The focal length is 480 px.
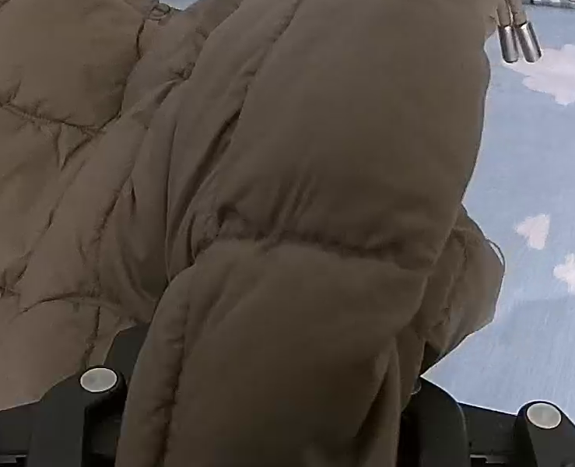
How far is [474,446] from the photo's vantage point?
7.2cm

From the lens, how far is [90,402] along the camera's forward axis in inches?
2.84

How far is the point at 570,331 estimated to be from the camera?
0.27 metres

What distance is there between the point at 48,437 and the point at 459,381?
0.859ft

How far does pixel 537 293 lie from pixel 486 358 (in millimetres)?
58

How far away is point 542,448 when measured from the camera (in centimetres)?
6.2

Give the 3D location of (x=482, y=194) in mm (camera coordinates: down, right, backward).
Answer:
(-27, 155, -356)

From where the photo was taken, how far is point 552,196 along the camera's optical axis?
13.11 inches

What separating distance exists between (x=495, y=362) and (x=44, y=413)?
27.1 cm

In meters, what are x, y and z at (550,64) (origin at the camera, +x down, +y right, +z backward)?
(-0.163, 0.278, -0.420)

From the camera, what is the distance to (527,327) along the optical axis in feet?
0.92

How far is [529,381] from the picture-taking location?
0.846ft

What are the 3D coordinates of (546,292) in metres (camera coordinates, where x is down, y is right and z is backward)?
(0.045, 0.175, -0.289)

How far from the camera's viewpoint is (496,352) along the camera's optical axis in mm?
277

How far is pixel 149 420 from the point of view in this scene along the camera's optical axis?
0.226ft
